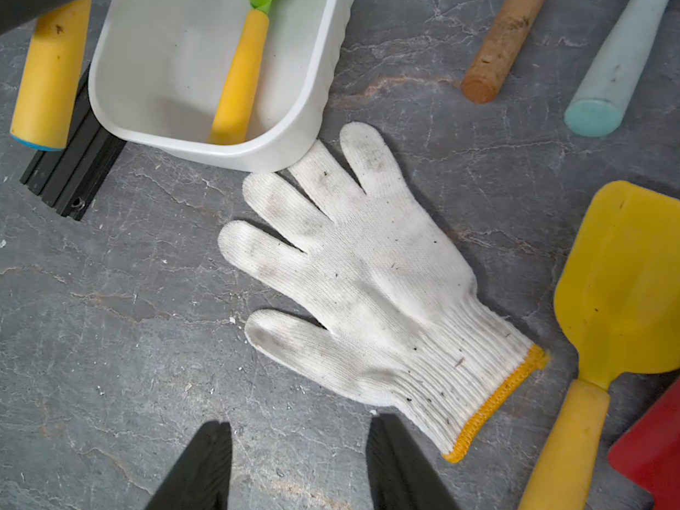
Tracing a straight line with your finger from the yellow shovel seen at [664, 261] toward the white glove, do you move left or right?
left
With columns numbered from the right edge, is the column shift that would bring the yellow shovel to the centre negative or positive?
positive
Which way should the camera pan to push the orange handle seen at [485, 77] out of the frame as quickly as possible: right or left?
left
